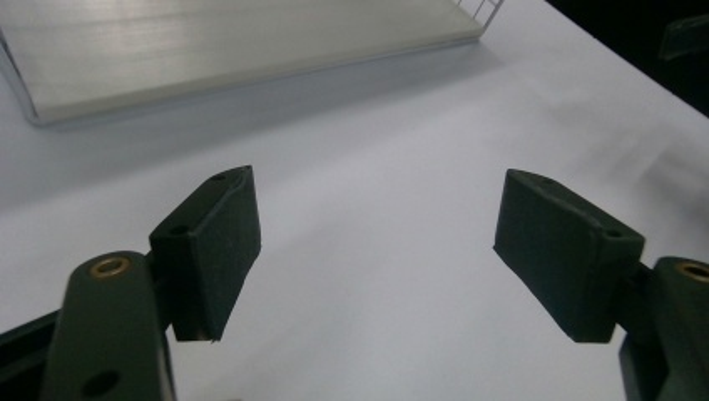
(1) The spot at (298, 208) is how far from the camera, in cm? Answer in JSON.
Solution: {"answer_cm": 20.9}
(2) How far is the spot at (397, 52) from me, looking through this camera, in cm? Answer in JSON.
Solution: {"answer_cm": 32.9}
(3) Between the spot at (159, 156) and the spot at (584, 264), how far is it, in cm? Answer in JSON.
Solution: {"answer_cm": 20.4}
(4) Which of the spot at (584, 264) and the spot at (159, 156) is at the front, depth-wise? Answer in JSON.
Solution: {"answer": "spot at (584, 264)"}
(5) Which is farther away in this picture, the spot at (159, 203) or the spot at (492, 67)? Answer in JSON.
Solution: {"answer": "spot at (492, 67)"}
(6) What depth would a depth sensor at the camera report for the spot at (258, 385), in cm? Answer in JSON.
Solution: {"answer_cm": 15.1}
